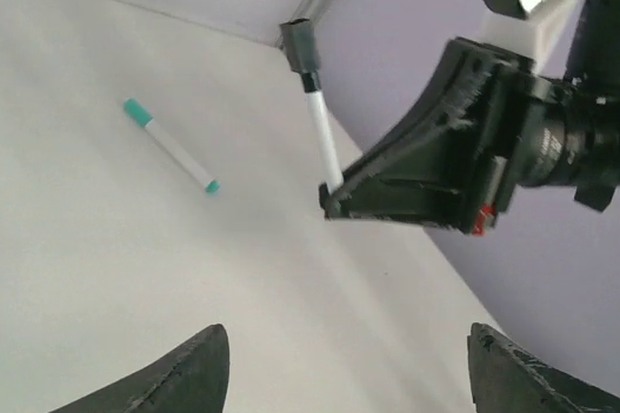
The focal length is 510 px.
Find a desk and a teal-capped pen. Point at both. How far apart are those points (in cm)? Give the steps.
Desk: at (30, 287), depth: about 32.1 cm
Teal-capped pen: at (171, 147), depth: about 49.2 cm
Gap across the image: about 13.6 cm
Depth gap = 49.2 - 32.1 = 17.1 cm
Straight-line distance = sqrt(gap across the image^2 + depth gap^2) = sqrt(13.6^2 + 17.1^2) = 21.8 cm
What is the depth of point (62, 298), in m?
0.331
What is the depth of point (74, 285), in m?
0.342
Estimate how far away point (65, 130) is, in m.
0.426
